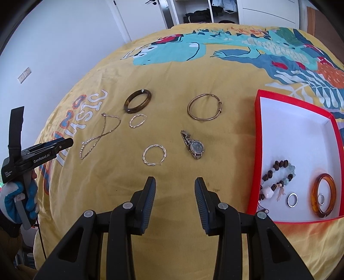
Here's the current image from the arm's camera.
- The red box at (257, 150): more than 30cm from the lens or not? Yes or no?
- no
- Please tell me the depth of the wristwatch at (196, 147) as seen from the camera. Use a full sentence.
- The picture puts the wristwatch at (196, 147) at a depth of 20.7cm.
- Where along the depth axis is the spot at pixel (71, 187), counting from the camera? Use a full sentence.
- The range from the camera to the spot at pixel (71, 187) is 21.0cm.
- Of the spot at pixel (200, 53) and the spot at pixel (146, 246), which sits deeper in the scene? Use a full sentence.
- Of the spot at pixel (200, 53) and the spot at pixel (146, 246), the more distant from the viewpoint is the spot at pixel (200, 53).
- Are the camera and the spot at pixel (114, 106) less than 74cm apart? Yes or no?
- yes
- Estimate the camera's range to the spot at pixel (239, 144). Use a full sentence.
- The z-distance from the camera to the spot at pixel (239, 144) is 18.8cm.
